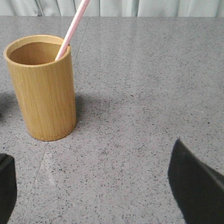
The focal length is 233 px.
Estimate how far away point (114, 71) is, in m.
0.478
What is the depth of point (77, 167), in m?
0.311
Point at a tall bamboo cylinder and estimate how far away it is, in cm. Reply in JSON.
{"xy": [44, 89], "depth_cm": 28.3}
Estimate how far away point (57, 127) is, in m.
0.330
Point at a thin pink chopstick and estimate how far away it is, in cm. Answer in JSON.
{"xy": [74, 27], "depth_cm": 28.5}
